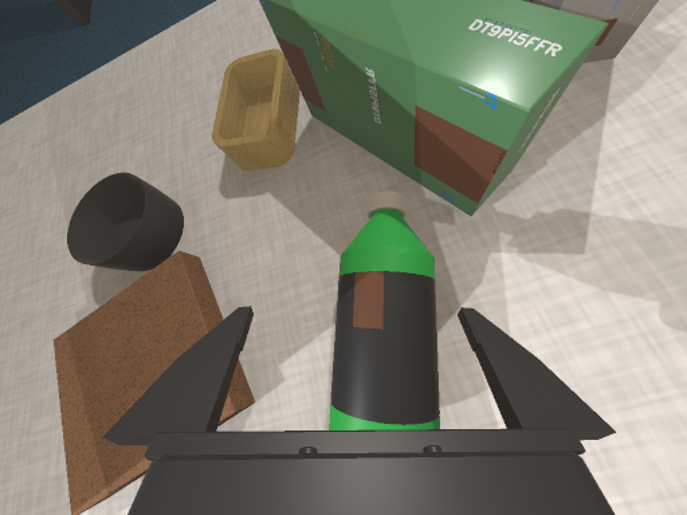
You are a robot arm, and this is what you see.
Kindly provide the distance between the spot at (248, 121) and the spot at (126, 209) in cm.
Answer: 18.8
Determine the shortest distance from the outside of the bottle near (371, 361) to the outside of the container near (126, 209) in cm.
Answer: 20.3
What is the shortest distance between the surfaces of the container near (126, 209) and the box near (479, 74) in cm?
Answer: 18.6
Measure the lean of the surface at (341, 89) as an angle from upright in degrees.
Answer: 0
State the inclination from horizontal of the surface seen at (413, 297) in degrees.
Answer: 35
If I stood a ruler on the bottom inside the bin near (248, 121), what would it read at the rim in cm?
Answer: 3.3
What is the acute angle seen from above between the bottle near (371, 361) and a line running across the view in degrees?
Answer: 86
